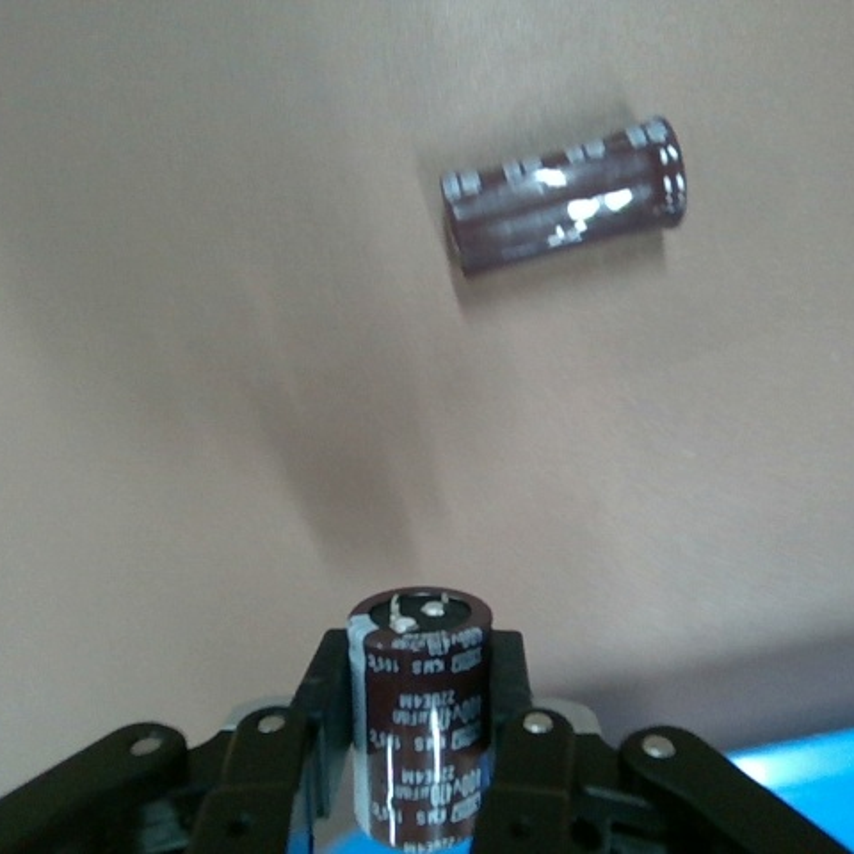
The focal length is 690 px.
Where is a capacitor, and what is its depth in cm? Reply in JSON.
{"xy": [611, 185], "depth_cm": 17.5}
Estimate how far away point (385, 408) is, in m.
0.214
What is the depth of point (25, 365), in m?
0.215
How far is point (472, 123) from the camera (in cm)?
20.0
